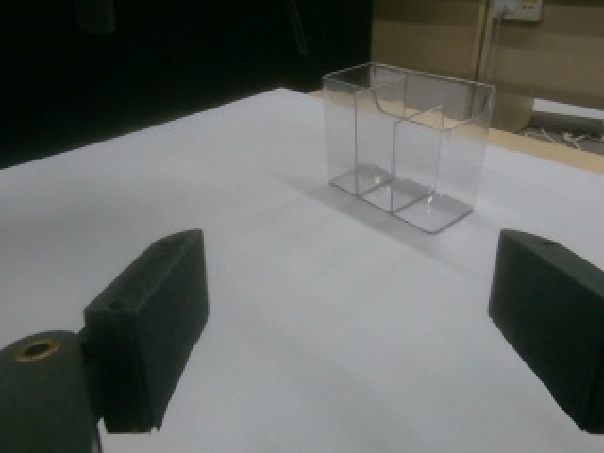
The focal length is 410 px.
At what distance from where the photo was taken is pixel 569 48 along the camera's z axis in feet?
4.60

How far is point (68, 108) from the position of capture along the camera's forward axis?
30.44 inches

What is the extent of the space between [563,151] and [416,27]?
146.2 cm

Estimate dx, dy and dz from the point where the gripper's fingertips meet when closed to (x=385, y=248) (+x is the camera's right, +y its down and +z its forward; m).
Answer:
(0.052, 0.010, 0.195)

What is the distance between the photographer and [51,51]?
72.5cm

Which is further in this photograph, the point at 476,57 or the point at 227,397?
the point at 476,57

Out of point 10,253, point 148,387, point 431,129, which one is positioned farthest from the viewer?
point 10,253

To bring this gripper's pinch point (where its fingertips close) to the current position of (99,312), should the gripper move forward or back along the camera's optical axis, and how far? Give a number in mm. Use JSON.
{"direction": "back", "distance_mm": 47}

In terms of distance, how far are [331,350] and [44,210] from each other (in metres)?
0.32

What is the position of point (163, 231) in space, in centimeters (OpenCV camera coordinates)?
(-11.7, 0.4, 35.0)

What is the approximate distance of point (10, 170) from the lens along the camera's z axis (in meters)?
0.47

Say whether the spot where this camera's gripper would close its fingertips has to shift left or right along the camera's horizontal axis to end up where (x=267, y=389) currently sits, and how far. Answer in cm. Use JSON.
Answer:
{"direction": "left", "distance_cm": 3.0}

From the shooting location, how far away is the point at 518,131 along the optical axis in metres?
2.03

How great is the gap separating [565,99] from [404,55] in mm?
670

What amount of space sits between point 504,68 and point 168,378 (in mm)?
1821

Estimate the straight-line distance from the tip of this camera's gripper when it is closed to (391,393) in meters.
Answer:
0.13

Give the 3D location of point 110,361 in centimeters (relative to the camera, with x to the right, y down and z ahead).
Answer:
(-3.1, 2.2, 6.7)

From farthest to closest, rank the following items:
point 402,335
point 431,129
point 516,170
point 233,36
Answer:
1. point 233,36
2. point 516,170
3. point 431,129
4. point 402,335

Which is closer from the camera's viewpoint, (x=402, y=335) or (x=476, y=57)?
(x=402, y=335)

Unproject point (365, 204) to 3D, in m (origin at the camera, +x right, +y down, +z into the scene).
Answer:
(0.056, -0.019, 0.360)

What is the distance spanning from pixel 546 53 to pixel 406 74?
1.46m

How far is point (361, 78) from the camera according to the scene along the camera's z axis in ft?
1.19

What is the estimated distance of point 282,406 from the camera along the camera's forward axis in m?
0.21

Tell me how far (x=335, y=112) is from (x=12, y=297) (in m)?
0.28

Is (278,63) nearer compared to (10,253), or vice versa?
(10,253)

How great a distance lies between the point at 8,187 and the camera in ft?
1.44

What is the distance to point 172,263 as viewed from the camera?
0.08 metres
